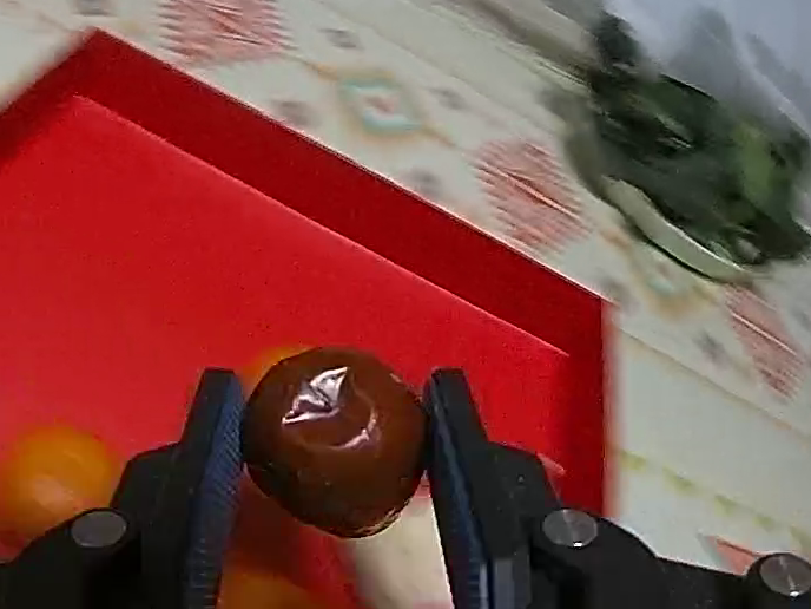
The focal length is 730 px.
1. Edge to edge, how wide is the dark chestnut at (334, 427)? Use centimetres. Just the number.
3.0
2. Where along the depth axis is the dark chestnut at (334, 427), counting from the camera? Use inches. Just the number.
4.2
